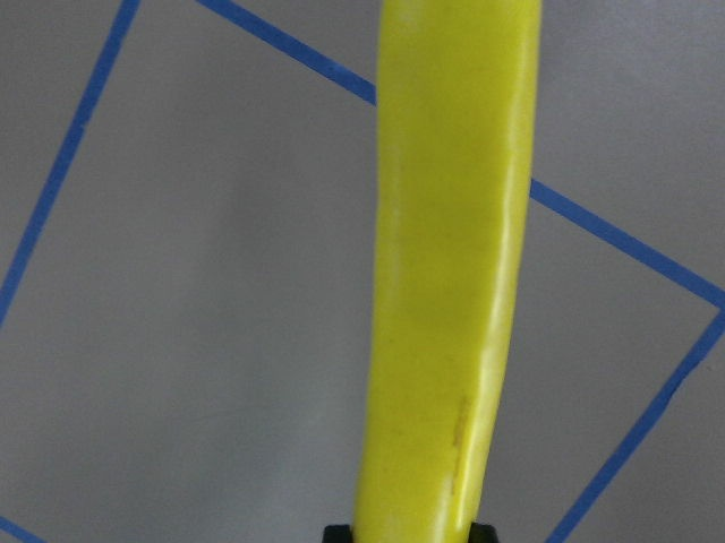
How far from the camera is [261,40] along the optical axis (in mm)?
307

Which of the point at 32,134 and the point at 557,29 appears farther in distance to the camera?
the point at 32,134

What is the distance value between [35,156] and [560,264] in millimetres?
336

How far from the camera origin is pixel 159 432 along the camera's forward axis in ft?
1.184

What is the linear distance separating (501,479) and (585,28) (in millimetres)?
280

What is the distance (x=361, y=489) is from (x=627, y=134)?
0.844 feet

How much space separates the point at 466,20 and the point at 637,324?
0.885 ft

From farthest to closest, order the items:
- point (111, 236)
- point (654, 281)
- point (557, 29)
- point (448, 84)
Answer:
point (111, 236), point (654, 281), point (557, 29), point (448, 84)

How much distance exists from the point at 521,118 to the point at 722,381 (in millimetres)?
295

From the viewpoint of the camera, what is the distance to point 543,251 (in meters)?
0.315

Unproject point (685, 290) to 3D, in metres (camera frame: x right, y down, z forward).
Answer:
(0.193, 0.012, 0.311)

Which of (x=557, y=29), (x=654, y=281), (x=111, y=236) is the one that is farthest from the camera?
(x=111, y=236)

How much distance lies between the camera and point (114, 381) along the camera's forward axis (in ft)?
1.171

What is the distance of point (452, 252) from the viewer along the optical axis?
0.117 meters

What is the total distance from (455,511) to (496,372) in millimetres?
39

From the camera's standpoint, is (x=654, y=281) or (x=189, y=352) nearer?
(x=654, y=281)

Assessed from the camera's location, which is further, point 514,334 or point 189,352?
point 189,352

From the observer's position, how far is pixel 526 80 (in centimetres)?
11.2

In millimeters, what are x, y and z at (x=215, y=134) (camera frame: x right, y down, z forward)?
(-90, -83, 320)

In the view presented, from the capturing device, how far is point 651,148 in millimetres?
299

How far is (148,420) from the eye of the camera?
0.360m

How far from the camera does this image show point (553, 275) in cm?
31.7

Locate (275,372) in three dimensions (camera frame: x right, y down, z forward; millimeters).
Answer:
(-57, 68, 345)
